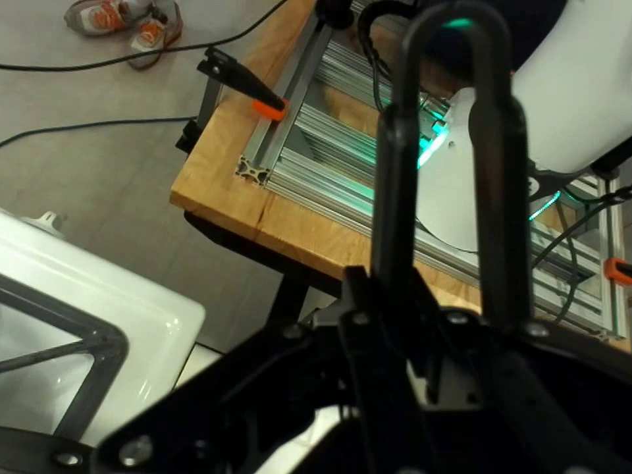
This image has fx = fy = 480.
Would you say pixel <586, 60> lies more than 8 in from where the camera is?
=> Yes
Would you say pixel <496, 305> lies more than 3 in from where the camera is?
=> Yes
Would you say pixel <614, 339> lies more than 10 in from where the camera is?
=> Yes
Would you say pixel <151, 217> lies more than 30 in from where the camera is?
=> Yes
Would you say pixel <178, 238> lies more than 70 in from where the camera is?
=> No
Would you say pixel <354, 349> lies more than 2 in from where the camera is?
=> Yes
